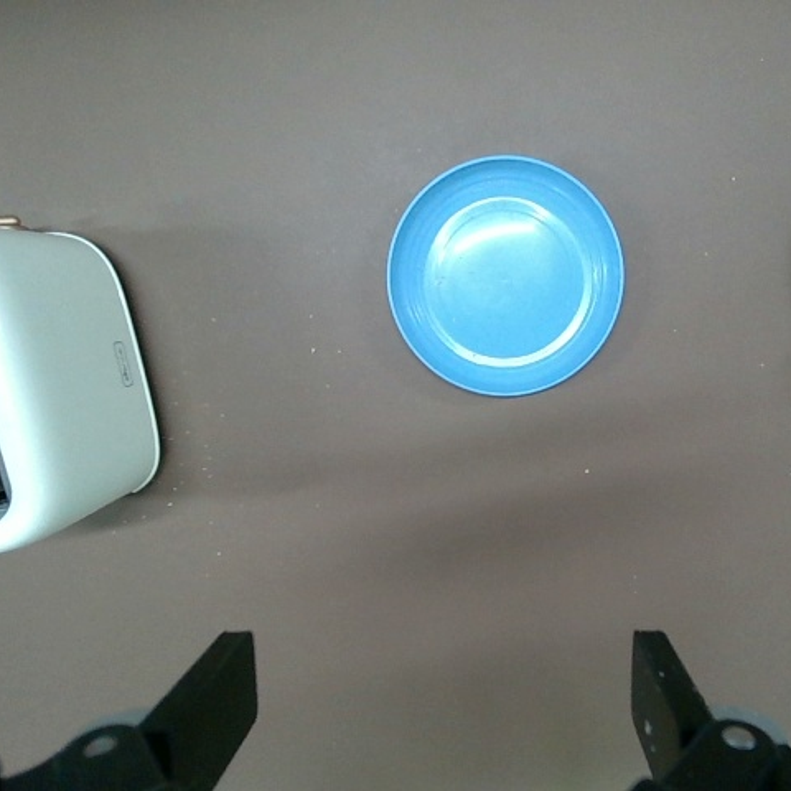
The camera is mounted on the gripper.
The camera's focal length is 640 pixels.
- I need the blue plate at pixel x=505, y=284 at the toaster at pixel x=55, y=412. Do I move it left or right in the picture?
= left
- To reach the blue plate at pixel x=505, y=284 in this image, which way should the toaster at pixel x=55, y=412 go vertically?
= up
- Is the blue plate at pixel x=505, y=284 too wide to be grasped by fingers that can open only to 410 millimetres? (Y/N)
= N
